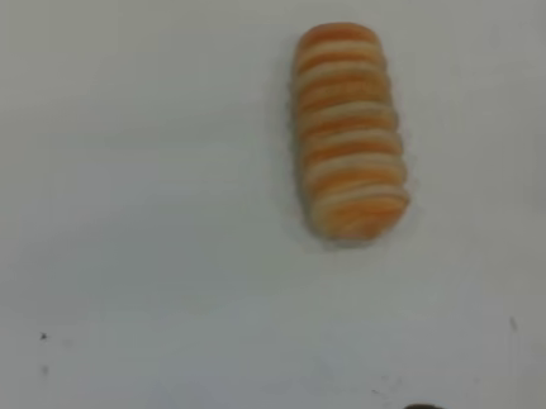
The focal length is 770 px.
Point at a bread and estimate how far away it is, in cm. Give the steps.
Position in the image: (350, 144)
Opposite edges: (298, 138), (397, 126)
Size in the image = √((397 − 298)² + (138 − 126)²) = 100 px
Actual size ≈ 6.0 cm
Distance = focal length × actual size ÷ size in the image = 770 × 6.0 ÷ 100 = 46.2 cm
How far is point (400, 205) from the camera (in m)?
0.450
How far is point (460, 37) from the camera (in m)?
0.534
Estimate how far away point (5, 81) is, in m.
0.513
